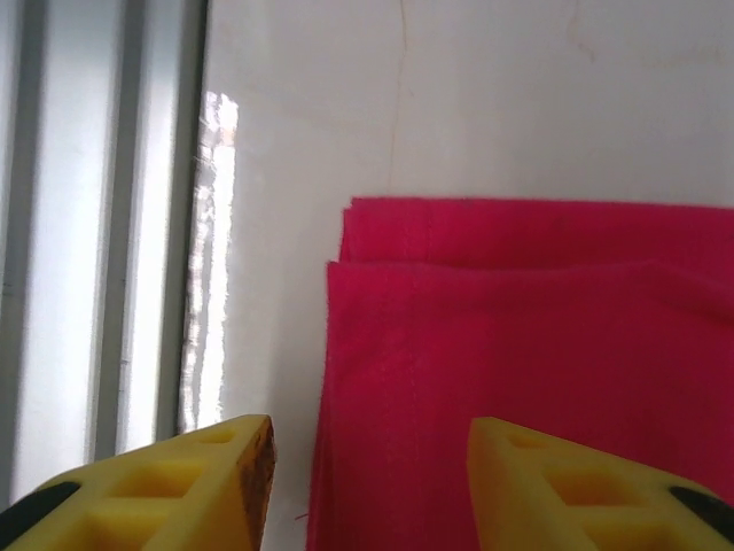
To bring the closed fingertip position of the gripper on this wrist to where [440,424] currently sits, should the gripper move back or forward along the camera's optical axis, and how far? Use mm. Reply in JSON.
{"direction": "forward", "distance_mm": 26}

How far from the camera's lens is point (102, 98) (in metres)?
0.12

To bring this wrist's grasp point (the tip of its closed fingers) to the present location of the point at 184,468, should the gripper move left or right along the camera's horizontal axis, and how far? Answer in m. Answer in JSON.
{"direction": "left", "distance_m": 0.030}

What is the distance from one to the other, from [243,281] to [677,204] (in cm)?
12.3

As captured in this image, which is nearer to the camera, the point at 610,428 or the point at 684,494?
the point at 684,494

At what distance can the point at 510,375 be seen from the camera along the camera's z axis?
12.1 cm

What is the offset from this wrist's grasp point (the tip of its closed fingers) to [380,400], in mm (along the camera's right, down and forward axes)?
(3, -1, 26)

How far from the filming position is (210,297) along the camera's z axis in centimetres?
12.6

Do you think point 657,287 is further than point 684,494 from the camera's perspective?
Yes

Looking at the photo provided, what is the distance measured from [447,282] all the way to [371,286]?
2.1 cm

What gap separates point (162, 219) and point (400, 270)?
0.223 ft

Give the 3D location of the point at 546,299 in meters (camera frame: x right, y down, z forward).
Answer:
(0.049, 0.006, 0.122)

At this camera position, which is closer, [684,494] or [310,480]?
[684,494]

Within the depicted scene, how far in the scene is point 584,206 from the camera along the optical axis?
0.12m

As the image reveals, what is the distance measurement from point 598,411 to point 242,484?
3.76 inches

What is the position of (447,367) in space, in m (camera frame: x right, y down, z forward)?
(0.022, 0.025, 0.121)

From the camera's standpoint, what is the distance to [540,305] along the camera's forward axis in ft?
0.40

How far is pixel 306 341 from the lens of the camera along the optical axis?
12.5 centimetres

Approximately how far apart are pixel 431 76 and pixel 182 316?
0.10 metres

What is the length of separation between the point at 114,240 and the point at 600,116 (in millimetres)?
141

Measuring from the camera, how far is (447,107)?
0.417 feet

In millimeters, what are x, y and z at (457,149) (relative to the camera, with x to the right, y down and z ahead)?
(26, -35, 127)

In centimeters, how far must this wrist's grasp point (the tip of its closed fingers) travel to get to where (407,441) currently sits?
2.9

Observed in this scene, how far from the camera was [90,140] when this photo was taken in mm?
125

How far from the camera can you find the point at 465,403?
121mm
